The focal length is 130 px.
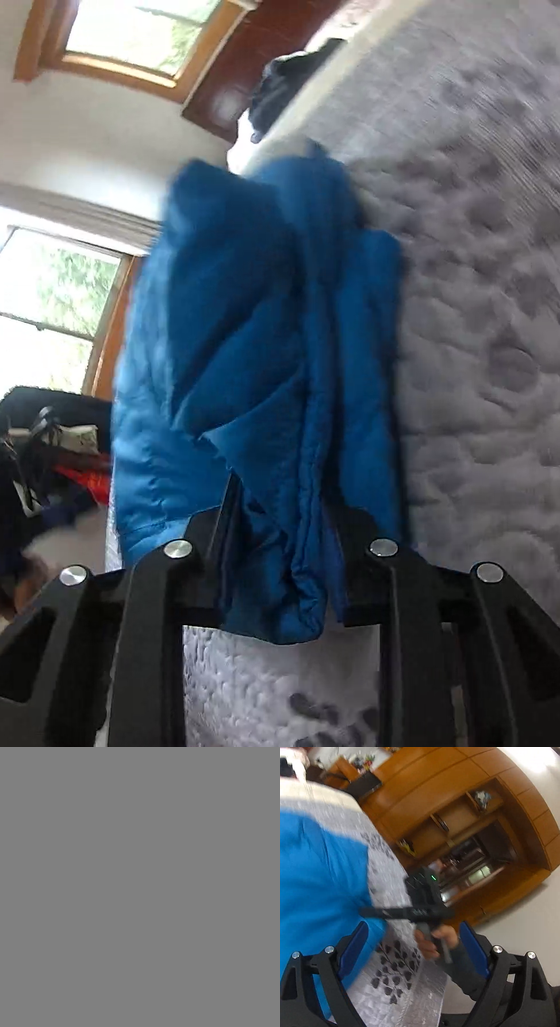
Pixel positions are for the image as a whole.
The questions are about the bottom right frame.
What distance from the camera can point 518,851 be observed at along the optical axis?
1.665m

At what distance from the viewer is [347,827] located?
38.8cm

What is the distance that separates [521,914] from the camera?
1.054m

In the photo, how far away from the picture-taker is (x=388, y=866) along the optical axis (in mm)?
512

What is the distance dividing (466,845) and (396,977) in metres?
4.122

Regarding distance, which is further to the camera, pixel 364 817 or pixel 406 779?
pixel 406 779

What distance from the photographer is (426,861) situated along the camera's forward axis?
1.934 metres

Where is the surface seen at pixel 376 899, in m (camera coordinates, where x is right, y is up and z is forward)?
(-0.120, -0.034, 0.353)

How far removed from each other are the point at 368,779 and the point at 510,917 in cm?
235.1

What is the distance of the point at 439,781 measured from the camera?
1.109 metres

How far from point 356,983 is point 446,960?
0.192m

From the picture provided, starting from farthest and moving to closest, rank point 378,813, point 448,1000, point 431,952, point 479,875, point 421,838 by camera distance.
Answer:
point 479,875
point 421,838
point 378,813
point 448,1000
point 431,952

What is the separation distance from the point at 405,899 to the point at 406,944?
6.90 inches

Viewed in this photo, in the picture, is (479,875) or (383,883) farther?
(479,875)

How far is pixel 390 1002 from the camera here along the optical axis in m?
0.196

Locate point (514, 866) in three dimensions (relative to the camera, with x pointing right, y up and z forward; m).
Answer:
(1.597, 0.344, 1.794)

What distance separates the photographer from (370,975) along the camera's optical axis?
8.09 inches
